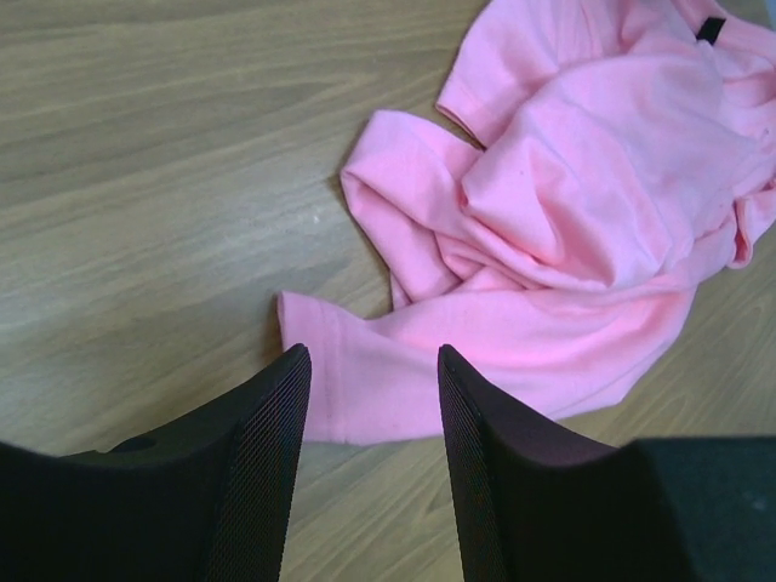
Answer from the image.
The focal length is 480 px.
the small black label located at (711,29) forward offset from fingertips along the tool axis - 13.5 in
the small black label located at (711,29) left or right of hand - right
